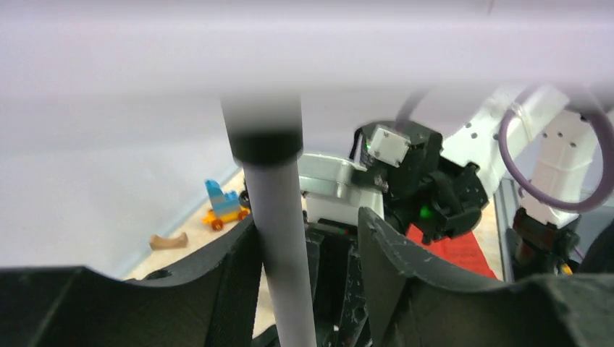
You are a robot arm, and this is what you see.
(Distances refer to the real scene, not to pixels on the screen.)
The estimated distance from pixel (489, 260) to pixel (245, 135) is 26 inches.
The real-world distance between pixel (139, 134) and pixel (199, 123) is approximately 7 inches.
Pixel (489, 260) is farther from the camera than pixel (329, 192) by 17 inches.
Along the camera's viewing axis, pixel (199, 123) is 33 inches out.
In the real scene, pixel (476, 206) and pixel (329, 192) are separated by 8 inches, point to point.
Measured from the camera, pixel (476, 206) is 12 inches away.
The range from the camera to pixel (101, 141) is 23 inches.
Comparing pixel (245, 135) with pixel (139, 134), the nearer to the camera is pixel (245, 135).
